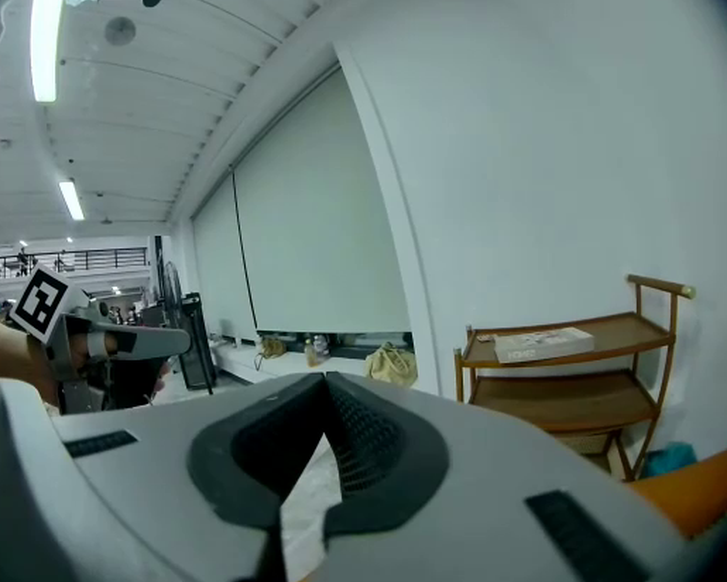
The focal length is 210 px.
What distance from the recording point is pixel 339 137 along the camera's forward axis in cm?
121.8

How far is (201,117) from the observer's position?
1.392m

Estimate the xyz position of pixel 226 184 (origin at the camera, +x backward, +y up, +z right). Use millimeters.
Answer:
(-2151, 1364, -1738)

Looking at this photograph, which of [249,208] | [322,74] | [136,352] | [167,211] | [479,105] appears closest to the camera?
[136,352]

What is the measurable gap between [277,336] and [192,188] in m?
2.507

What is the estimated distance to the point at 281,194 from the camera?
1.617 m

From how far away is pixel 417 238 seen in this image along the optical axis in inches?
37.90

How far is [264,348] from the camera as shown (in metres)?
1.948

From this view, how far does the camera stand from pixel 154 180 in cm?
192.8

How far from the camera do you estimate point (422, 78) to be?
748 mm

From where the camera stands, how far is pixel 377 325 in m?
1.353

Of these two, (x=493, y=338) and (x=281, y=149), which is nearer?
(x=493, y=338)

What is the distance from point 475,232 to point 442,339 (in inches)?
19.31

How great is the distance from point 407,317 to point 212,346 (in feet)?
9.460

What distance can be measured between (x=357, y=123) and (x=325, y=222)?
0.706 meters

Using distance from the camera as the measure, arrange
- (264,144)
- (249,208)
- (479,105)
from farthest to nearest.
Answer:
(249,208) > (264,144) > (479,105)

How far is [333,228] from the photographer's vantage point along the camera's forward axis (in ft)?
4.546

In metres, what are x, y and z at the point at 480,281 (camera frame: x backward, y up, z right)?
(-0.855, 0.030, 0.488)

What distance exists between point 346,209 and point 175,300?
168.0cm

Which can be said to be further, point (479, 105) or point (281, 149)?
point (281, 149)

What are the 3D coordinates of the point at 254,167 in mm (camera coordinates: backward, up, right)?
(-1779, 1281, -1100)

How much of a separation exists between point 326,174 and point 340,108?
501 mm

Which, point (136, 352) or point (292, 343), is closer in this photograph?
point (136, 352)
